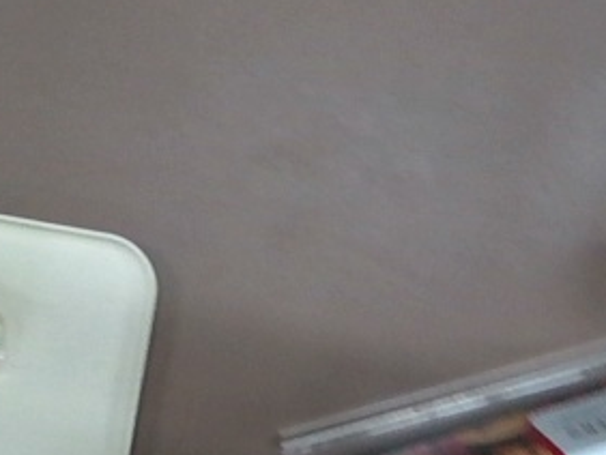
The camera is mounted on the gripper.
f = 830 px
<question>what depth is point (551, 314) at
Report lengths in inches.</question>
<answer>20.8 in</answer>
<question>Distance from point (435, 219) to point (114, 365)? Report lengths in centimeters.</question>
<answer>22.2 cm</answer>
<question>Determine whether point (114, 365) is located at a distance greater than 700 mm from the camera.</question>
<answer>no</answer>
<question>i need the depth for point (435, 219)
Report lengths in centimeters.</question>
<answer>52.6 cm</answer>
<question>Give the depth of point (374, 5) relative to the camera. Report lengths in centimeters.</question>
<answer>52.5 cm</answer>
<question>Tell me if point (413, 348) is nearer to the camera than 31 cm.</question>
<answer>no</answer>
